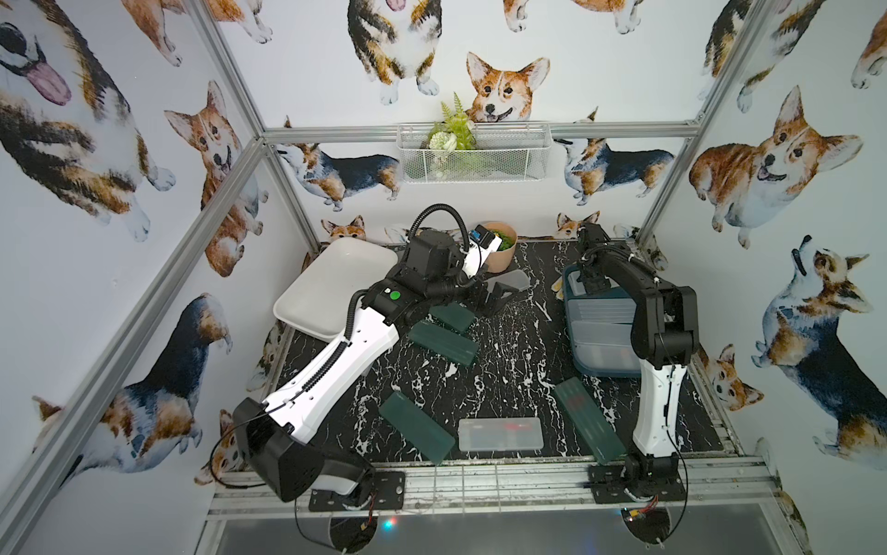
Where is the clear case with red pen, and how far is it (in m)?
(516, 434), 0.824 m
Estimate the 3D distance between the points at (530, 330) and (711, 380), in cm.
51.2
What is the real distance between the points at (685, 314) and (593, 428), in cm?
38.7
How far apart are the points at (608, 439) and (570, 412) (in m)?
0.10
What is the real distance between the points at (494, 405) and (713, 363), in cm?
62.0
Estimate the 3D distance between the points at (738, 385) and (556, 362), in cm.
44.3
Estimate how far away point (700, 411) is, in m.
0.87
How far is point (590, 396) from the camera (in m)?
0.87
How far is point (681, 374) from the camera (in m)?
0.61
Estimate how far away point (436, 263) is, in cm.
53.9
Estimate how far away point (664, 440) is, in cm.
64.6
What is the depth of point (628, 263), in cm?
71.3
